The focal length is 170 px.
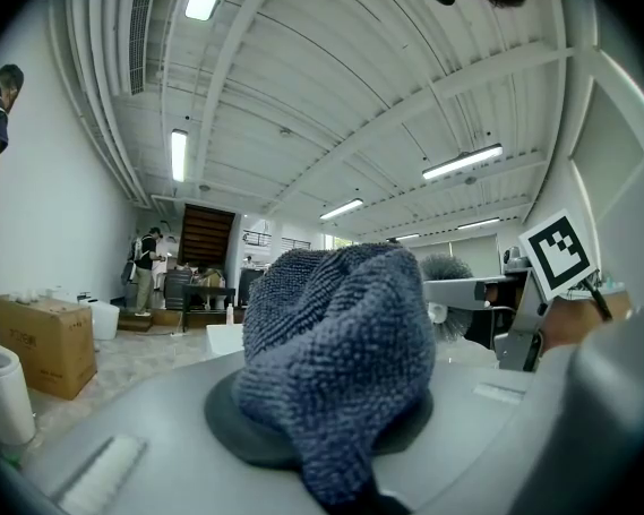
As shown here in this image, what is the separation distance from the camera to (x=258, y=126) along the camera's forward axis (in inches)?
68.00

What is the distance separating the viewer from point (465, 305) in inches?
5.15

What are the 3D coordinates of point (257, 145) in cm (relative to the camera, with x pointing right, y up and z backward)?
(-90.4, 158.5, -205.3)

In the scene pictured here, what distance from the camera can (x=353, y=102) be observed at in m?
1.471

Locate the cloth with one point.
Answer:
(335, 352)

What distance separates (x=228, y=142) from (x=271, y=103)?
873 mm

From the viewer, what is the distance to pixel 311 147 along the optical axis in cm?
219.4

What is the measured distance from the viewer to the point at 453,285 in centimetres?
14.0

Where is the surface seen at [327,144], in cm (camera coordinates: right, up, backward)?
(8.7, 158.9, -212.6)

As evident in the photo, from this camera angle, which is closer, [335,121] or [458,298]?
[458,298]

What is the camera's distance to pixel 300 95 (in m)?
1.377

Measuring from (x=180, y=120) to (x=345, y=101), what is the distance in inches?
76.42

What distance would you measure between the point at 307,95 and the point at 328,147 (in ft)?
2.804

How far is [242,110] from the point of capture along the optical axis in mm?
1458

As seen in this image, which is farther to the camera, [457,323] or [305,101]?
[305,101]

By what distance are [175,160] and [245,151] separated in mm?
967

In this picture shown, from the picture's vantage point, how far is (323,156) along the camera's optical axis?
2378mm
